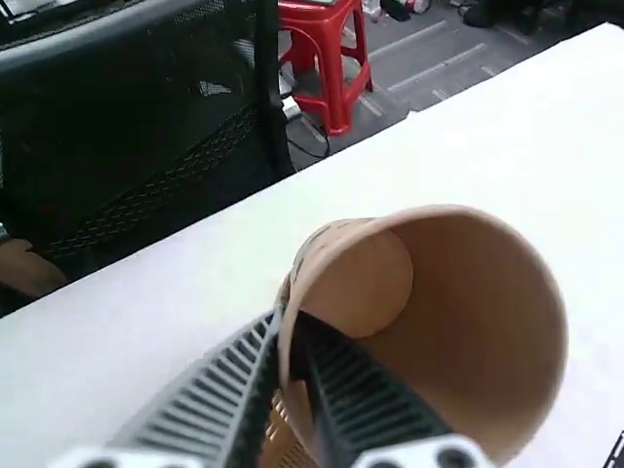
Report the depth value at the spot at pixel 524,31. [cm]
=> The depth is 154.9 cm.
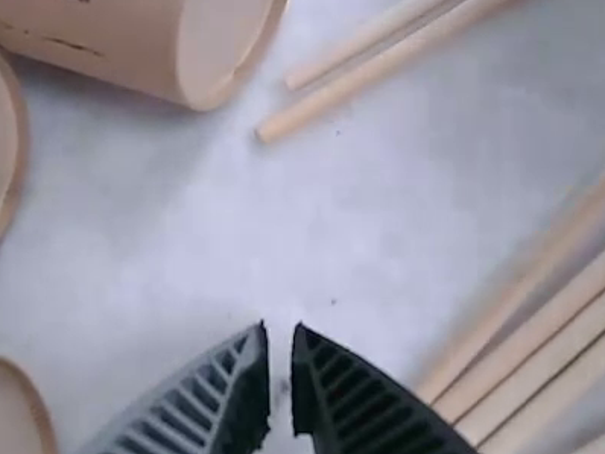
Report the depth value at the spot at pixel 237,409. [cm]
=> The depth is 11.1 cm.
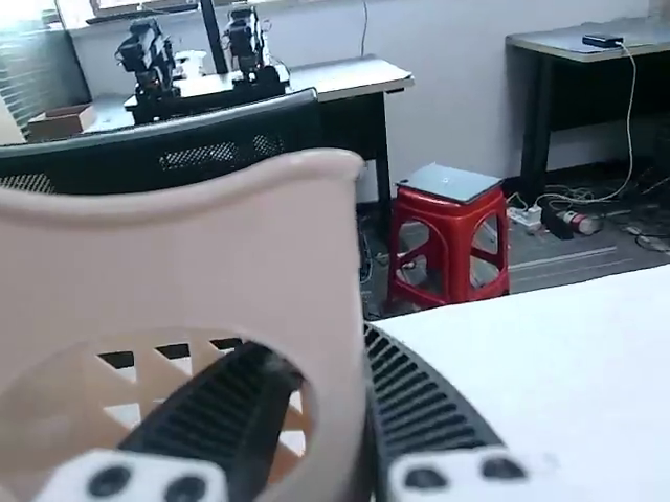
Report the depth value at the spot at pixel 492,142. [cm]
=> The depth is 204.6 cm.
